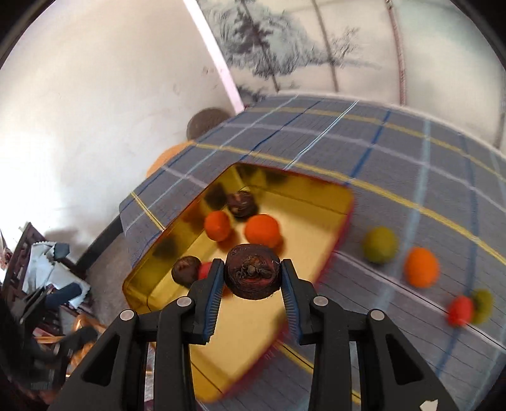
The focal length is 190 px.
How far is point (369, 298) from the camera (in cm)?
14.4
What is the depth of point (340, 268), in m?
0.174
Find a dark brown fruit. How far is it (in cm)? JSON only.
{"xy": [252, 276], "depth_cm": 10.6}
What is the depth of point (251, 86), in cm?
137.2
